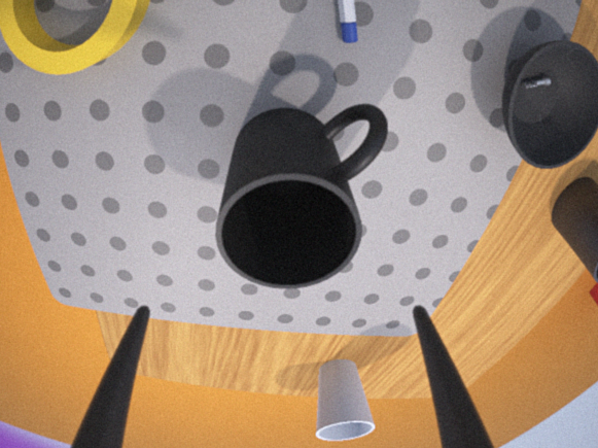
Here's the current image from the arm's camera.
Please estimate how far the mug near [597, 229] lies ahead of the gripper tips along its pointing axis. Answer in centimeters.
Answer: 11.1 cm
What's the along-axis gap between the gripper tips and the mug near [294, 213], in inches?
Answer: 5.5 in
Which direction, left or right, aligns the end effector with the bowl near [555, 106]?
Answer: right
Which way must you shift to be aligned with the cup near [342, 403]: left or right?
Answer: right
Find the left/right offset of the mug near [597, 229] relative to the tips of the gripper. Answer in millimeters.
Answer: 277 mm right
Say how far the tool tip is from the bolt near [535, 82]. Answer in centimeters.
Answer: 24.9 cm
